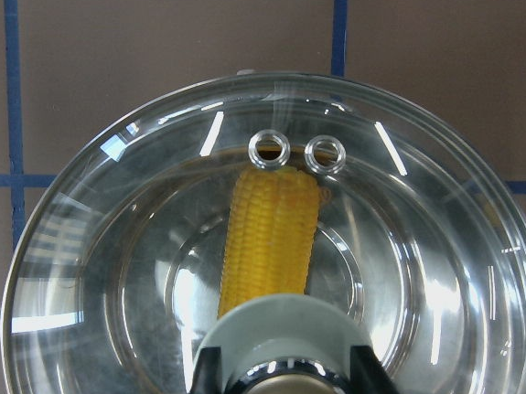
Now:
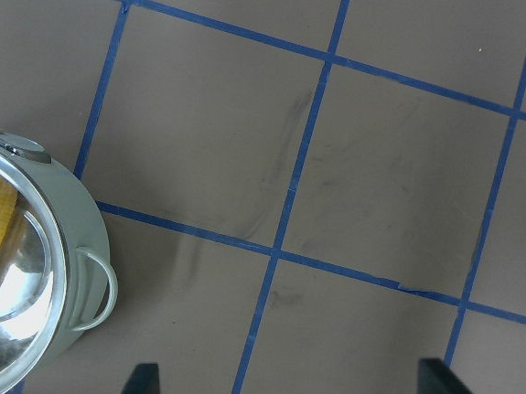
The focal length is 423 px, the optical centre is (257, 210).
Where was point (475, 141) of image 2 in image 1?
out of view
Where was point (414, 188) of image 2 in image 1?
out of view
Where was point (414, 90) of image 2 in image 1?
out of view
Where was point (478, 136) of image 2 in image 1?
out of view
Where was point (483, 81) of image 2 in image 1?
out of view
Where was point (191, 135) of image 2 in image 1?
[492, 41]
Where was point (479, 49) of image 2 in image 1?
out of view
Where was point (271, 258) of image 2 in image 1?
out of view
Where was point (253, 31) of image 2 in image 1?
out of view
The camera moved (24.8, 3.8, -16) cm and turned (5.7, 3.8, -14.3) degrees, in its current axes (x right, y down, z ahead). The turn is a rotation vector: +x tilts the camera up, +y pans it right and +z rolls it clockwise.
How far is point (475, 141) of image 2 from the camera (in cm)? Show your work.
In image 1: out of view, so can't triangulate
Estimated depth ≈ 50.5 cm
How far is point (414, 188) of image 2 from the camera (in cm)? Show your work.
In image 1: out of view, so can't triangulate
Estimated depth ≈ 50.3 cm
